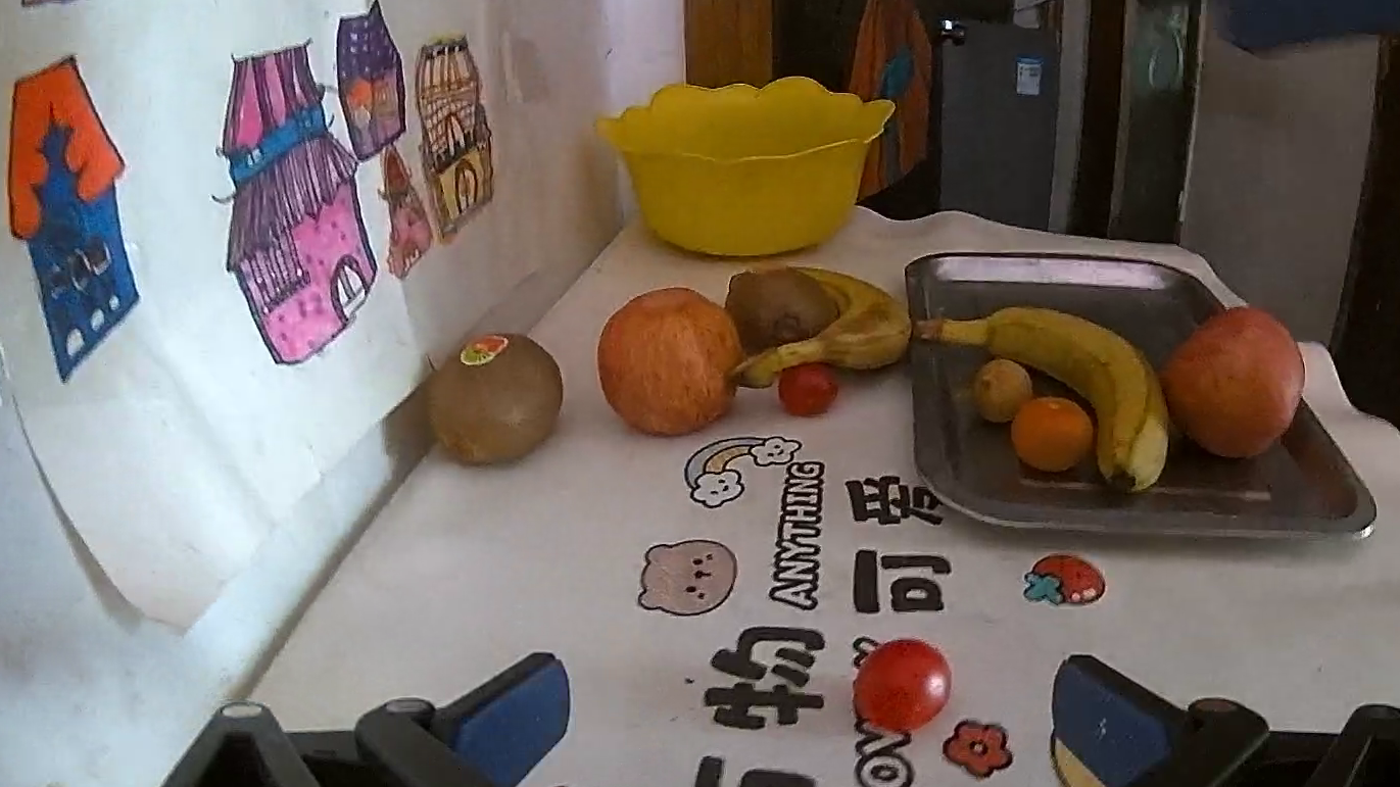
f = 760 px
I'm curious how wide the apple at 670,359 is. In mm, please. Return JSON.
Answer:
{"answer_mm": 61}
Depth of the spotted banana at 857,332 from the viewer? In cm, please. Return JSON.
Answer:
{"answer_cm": 33.8}
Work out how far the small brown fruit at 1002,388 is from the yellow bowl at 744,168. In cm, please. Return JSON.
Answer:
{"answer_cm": 24.1}
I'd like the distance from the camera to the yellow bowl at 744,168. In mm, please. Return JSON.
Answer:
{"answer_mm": 452}
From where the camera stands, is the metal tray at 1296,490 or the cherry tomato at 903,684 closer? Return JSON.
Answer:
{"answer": "cherry tomato"}
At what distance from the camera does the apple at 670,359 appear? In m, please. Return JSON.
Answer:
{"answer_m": 0.298}
